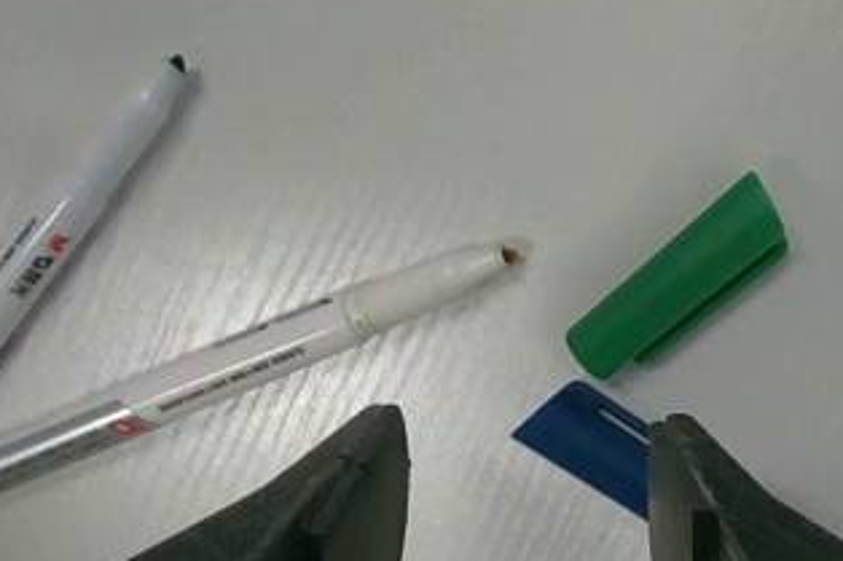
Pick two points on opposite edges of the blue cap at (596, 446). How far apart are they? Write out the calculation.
True span ≈ 1.5 cm
Edge pixels: (576, 479), (621, 406)
Apparent span = √((621 - 576)² + (479 - 406)²) = 86 px
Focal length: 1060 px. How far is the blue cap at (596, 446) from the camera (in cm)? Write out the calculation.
Distance = focal length · true span / apparent span = 1060 · 1.5 / 86 = 18.5 cm
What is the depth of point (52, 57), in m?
0.190
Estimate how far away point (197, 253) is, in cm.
19.2
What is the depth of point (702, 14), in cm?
17.1
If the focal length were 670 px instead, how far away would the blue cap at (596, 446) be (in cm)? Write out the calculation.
Distance = focal length · true span / apparent span = 670 · 1.5 / 86 = 11.7 cm
